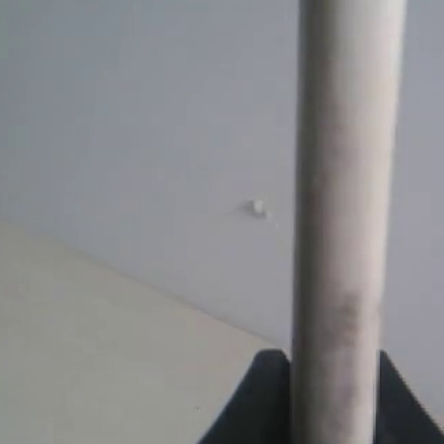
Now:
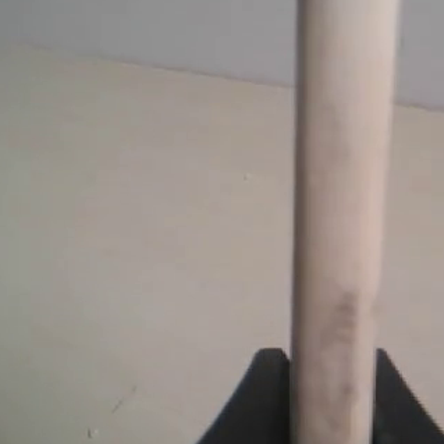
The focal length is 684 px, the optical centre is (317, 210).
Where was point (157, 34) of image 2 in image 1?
[135, 255]
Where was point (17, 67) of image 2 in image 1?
[0, 247]
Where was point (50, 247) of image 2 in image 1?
out of view
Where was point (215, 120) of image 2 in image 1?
[178, 347]
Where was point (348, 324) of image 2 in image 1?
moved
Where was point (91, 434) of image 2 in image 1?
out of view
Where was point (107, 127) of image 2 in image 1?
[90, 334]
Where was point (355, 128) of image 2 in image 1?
moved
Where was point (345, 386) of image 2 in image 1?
moved
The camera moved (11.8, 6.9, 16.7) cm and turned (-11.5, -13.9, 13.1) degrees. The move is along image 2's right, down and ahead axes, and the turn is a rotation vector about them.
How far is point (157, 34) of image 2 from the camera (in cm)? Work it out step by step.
Same point in image 1: (135, 255)
Lens distortion: small
With the camera's turn undone = (135, 255) rotated by (11.5, 13.9, -13.1) degrees = (303, 139)
Disparity in x = 303 − 157 = 146 px
Pixels from centre = 303 − 317 = -14 px
Depth = (focal length × move right − pixels from centre × move ahead) / disparity = (684 × 11.8 − (-14) × 16.7) / 146 = (8071.2 − (-233.8)) / 146 = 8305 / 146 = 56.9 cm
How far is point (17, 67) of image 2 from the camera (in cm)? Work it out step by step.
Same point in image 1: (0, 247)
Lens distortion: small
With the camera's turn undone = (0, 247) rotated by (11.5, 13.9, -13.1) degrees = (184, 160)
Disparity in x = 184 − 17 = 167 px
Pixels from centre = 184 − 317 = -133 px
Depth = (focal length × move right − pixels from centre × move ahead) / disparity = (684 × 11.8 − (-133) × 16.7) / 167 = (8071.2 − (-2221.1)) / 167 = 10292.3 / 167 = 61.6 cm
